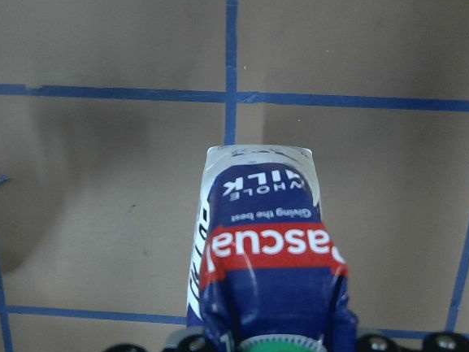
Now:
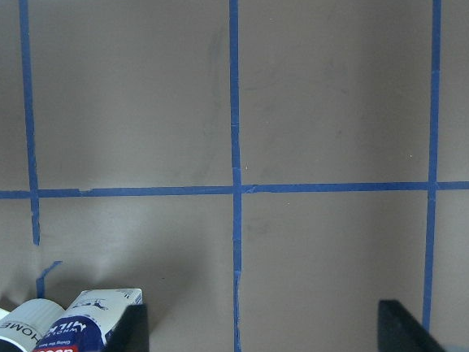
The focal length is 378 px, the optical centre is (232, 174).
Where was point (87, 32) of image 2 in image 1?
out of view
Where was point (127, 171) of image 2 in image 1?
[86, 63]
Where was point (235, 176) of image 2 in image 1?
[229, 78]
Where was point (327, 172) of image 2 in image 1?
[355, 80]
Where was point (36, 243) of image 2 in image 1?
out of view
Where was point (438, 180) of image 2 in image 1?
out of view
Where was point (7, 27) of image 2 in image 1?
out of view
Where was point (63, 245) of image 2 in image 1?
[11, 157]
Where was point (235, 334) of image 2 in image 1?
hidden
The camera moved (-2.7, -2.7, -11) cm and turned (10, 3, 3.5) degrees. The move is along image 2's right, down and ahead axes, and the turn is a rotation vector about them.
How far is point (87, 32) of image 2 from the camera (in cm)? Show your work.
Match in image 1: out of view, so can't triangulate
Estimated depth ~ 43.7 cm
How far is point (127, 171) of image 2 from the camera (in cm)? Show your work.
Match in image 1: (86, 63)
Lens distortion: small
Without the rotation = (86, 63) rotated by (-10, -3, -3.5) degrees = (64, 140)
Shift in x = 64 - 127 = -63 px
Pixels from centre = 64 - 232 = -168 px
Depth = (focal length * move right - pixels from centre * move ahead) / shift = (378 * (-2.7) - (-168) * (-11)) / (-63) = (-1020.6 - 1848) / (-63) = -2868.6 / (-63) = 45.5 cm
